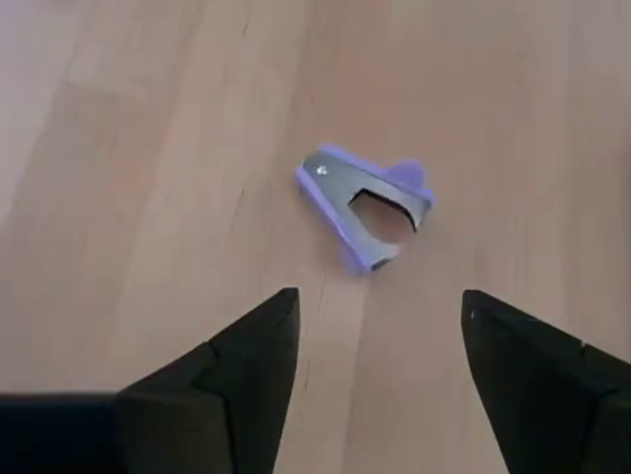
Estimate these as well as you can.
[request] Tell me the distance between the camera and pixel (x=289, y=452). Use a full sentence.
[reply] From the viewpoint of this photo, pixel (x=289, y=452) is 16.0 centimeters away.
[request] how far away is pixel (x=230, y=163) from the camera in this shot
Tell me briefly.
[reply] The camera depth at pixel (x=230, y=163) is 18.6 centimeters.
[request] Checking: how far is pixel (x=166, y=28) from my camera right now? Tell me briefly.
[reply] Pixel (x=166, y=28) appears at a camera distance of 19.9 centimeters.
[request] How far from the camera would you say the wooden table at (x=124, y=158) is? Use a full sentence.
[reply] The wooden table at (x=124, y=158) has a depth from the camera of 18.2 centimeters.
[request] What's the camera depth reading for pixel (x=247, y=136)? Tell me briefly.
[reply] Pixel (x=247, y=136) sits 19.0 centimeters from the camera.
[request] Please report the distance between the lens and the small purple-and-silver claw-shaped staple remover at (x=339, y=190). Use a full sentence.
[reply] The distance from the camera to the small purple-and-silver claw-shaped staple remover at (x=339, y=190) is 17.2 centimeters.
